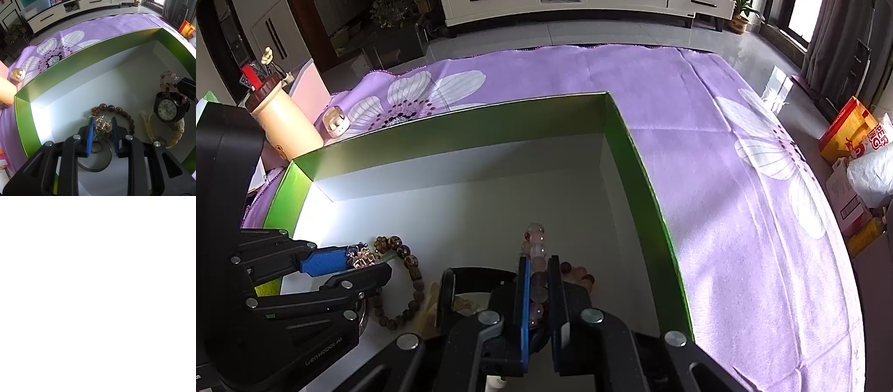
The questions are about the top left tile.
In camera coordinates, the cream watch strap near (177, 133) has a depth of 9.1 cm.
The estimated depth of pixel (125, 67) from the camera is 16.6 cm.
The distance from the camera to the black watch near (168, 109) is 8.9 cm.
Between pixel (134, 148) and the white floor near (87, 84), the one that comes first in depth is pixel (134, 148).
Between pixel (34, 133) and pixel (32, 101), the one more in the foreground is pixel (34, 133).
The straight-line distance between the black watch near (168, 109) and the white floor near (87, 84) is 13.1 cm.
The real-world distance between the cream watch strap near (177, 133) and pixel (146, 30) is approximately 16.7 cm.
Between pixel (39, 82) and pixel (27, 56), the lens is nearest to pixel (39, 82).
